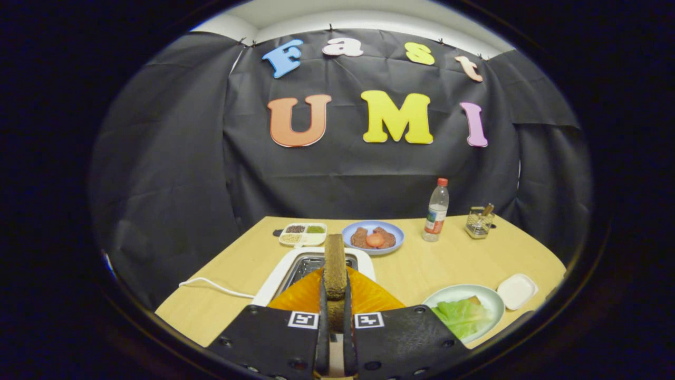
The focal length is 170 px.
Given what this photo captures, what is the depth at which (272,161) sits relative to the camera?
74.7 cm

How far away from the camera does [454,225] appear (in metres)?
0.605

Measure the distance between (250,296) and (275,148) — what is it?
2.305 feet

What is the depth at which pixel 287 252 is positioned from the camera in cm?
47.8

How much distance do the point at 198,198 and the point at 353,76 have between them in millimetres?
997

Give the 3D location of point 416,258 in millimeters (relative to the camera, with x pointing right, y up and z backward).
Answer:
(214, -218, -425)

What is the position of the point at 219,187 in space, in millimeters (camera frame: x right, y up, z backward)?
(-601, 31, -667)

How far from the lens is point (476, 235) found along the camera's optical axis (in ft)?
1.476

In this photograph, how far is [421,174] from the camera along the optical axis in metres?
0.773

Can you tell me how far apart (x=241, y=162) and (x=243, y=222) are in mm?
359

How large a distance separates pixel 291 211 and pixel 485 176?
3.691 feet

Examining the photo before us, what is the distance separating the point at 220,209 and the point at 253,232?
0.830 feet

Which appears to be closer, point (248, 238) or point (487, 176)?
point (248, 238)

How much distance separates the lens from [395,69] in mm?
638

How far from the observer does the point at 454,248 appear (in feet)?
1.419

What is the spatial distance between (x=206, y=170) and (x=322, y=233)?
0.627 metres

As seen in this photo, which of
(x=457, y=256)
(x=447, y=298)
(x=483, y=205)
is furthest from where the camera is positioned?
(x=483, y=205)

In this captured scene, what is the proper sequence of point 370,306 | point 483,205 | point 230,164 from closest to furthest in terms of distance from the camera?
point 370,306 < point 230,164 < point 483,205

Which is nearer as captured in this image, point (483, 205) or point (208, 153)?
point (208, 153)

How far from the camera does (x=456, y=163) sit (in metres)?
0.743

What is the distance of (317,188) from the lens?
0.787 metres

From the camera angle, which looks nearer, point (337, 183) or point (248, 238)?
point (248, 238)

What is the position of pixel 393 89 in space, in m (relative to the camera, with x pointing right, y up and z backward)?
(0.256, 0.598, -0.676)
